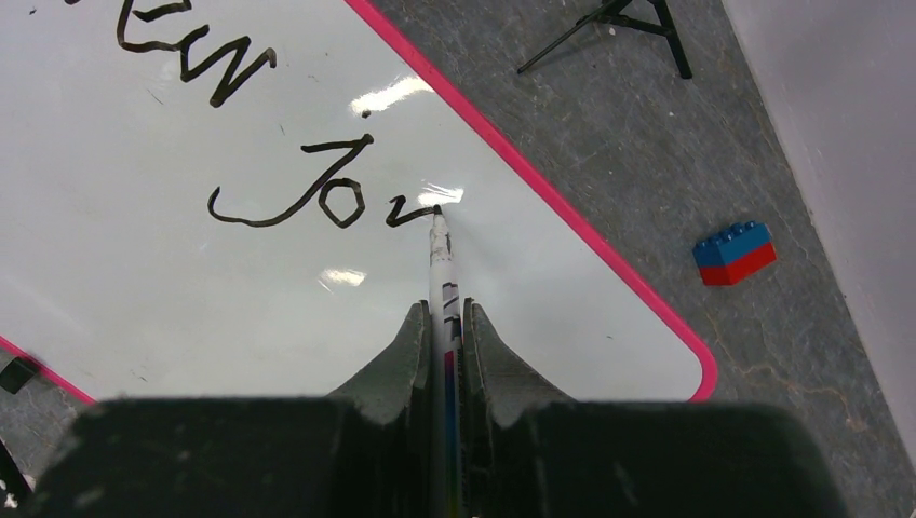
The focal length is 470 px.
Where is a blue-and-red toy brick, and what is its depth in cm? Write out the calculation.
Pixel: (736, 253)
Edge pixels: (700, 272), (769, 235)
Size in pixels = √((769 − 700)² + (272 − 235)²) = 78 px
Physical size ≈ 7.3 cm
Distance = focal length × physical size / size in pixels = 470 × 7.3 / 78 = 44.0 cm
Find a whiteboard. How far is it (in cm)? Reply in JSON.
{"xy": [166, 301], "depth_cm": 23.1}
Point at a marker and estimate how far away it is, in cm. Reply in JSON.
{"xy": [443, 328], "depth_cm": 11.6}
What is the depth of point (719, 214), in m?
0.468
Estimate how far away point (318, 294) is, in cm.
21.6
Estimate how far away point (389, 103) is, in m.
0.175
